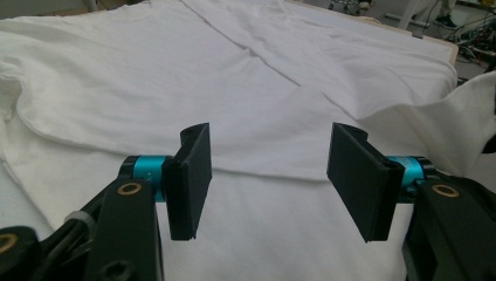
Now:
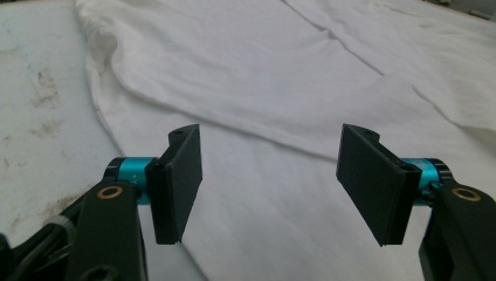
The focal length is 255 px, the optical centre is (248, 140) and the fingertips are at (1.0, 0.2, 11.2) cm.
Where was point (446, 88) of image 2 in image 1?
[352, 91]
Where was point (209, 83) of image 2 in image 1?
[131, 116]
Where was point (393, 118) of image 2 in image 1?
[307, 126]
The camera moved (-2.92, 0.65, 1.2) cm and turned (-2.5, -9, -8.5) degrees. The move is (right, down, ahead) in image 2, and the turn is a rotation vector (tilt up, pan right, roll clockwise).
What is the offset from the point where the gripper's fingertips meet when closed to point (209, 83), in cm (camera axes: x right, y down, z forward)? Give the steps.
In image 1: (131, 116)
Lens distortion: small
With the camera's turn undone = (131, 116) rotated by (2.5, 9, 8.5) degrees = (181, 93)
Parallax in x = 181 - 209 = -28 px
Pixels from centre = 181 - 248 = -67 px
Depth = (focal length · move right - pixels from centre · move ahead) / parallax = (255 · (-2.92) - (-67) · 1.2) / (-28) = (-744.6 - (-80.4)) / (-28) = -664.2 / (-28) = 23.7 cm
Right of the camera = (x - centre x) · depth / focal length = (209 - 248) · 23.7 / 255 = -3.6 cm
Down from the camera = (y - centre y) · depth / focal length = (83 - 140) · 23.7 / 255 = -5.3 cm
From the fingertips = (right, down, depth) - fingertips = (-3.6, -5.3, 23.7) - (1.0, 0.2, 11.2) = (-4.6, -5.5, 12.5) cm
Would closing now pinch that exact spot? no
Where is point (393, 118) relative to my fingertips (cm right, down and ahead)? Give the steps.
In image 1: (307, 126)
Lens distortion: small
With the camera's turn undone = (307, 126) rotated by (2.5, 9, 8.5) degrees = (354, 126)
Parallax in x = 354 - 393 = -39 px
Pixels from centre = 354 - 248 = 106 px
Depth = (focal length · move right - pixels from centre · move ahead) / parallax = (255 · (-2.92) - 106 · 1.2) / (-39) = (-744.6 - 127.2) / (-39) = -871.8 / (-39) = 22.4 cm
Right of the camera ≈ 12.9 cm
Down from the camera ≈ -1.9 cm
From the fingertips = (right, down, depth) - fingertips = (12.9, -1.9, 22.4) - (1.0, 0.2, 11.2) = (11.9, -2.1, 11.2) cm
Would closing now pinch that exact spot? no
